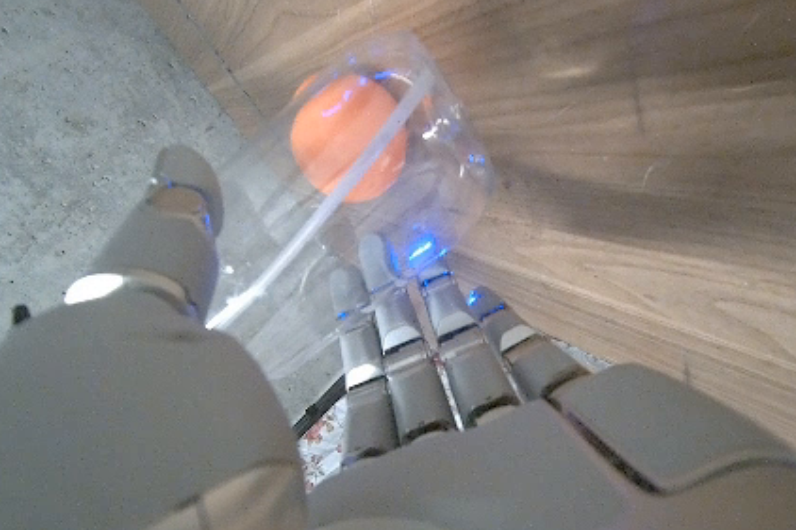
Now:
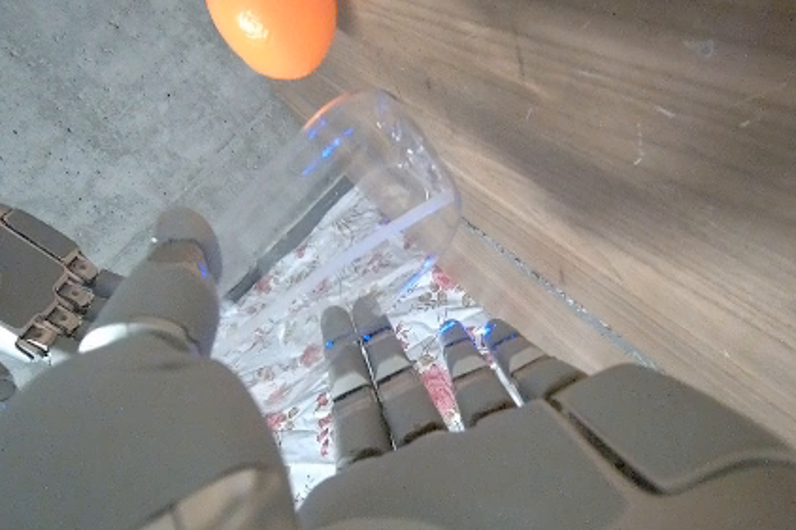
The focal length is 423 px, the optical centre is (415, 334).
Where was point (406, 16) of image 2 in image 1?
[486, 116]
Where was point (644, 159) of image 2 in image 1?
out of view
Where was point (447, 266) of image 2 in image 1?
hidden
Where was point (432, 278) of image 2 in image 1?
hidden
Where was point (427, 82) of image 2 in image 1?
[505, 182]
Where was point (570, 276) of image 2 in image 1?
[703, 374]
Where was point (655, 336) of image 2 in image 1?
out of view
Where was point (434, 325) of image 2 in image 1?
hidden
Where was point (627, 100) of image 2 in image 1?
out of view
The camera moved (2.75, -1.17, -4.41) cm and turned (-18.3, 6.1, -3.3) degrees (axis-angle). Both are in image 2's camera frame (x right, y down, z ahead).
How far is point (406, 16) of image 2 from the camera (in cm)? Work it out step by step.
In image 1: (486, 116)
Lens distortion: small, but non-square pixels can throw off triangulation
Depth by eye ≈ 22.1 cm
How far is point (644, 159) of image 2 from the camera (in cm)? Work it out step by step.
In image 1: out of view, so can't triangulate
Depth by eye ≈ 15.5 cm
